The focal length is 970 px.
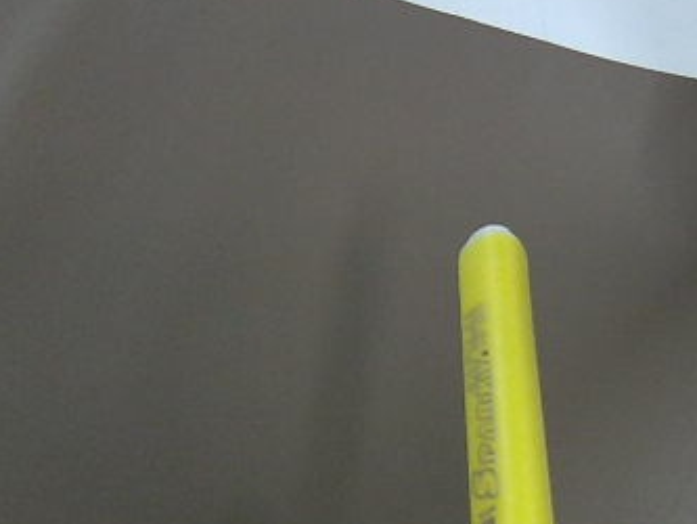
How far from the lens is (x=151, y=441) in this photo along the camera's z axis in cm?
31.5

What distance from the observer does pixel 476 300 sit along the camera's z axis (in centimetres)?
20.0

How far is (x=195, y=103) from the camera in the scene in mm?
403

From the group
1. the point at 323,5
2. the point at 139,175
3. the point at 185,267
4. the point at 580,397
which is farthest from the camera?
the point at 323,5

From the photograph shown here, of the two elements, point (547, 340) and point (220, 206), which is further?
point (220, 206)

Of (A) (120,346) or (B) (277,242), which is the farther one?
(B) (277,242)

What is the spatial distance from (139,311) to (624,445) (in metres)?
0.172

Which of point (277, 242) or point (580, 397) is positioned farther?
point (277, 242)

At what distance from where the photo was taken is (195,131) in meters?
0.394

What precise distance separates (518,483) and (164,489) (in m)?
0.164

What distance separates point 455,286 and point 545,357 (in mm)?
43

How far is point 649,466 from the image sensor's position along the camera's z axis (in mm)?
312

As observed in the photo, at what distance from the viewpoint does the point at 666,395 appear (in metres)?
0.328

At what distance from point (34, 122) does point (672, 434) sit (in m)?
0.266

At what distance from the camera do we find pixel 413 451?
1.030 feet

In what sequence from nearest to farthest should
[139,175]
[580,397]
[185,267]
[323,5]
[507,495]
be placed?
[507,495], [580,397], [185,267], [139,175], [323,5]

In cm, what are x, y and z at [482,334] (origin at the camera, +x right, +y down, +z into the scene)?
(2.7, 1.4, 19.3)

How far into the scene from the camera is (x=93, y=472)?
30.8cm

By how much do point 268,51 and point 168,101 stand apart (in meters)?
0.049

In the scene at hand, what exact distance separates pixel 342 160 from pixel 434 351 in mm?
93

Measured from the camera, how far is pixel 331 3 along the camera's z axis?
44.3 cm

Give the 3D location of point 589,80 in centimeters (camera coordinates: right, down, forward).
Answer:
(10.4, -7.9, 41.9)

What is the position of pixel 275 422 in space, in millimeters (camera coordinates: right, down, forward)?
(-24, 52, 320)
